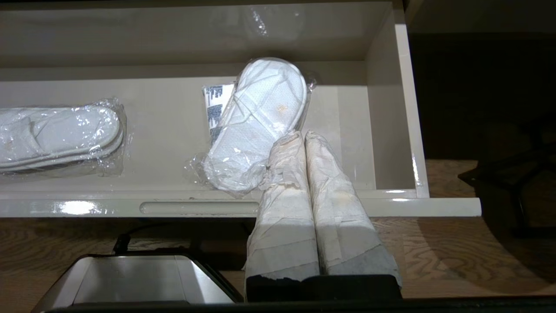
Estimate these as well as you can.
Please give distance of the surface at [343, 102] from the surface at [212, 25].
The distance is about 259mm.
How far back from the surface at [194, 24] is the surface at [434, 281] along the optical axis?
It's 328mm farther away.
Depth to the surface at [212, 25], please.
The depth is 452mm.
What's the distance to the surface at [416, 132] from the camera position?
The camera is 334mm from the surface at [416, 132].
